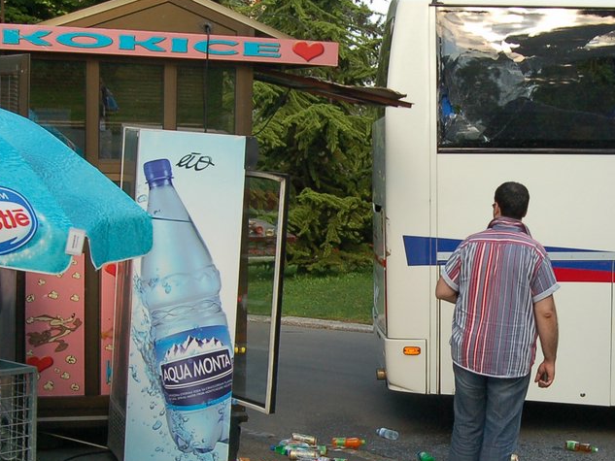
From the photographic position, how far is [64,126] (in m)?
8.65

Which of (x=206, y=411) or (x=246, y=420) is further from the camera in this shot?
(x=246, y=420)

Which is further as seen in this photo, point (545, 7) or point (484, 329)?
point (545, 7)

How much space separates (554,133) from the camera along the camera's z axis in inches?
364

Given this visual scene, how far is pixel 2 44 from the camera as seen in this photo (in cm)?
832

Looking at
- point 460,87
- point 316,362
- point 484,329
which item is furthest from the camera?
point 316,362

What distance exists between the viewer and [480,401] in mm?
6771

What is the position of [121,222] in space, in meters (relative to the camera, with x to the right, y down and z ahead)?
(-0.87, -0.03, 5.47)

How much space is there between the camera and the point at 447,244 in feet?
30.5

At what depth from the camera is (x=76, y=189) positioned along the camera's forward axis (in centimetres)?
537

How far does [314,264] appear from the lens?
2385 cm

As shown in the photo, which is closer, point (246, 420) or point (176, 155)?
point (176, 155)

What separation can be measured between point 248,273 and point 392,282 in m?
1.75

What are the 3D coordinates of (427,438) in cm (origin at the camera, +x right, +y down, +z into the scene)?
(105, 184, 967)

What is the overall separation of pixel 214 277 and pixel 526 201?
228 centimetres

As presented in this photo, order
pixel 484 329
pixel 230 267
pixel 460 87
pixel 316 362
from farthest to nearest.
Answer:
pixel 316 362 → pixel 460 87 → pixel 230 267 → pixel 484 329

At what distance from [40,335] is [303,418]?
283 cm

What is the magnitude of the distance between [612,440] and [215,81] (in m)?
4.63

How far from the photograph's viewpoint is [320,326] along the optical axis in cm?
1752

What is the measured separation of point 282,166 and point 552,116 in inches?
603

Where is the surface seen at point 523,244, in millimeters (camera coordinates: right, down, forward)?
(1317, 80, 6666)

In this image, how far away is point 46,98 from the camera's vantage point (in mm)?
8628

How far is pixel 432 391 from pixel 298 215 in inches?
568
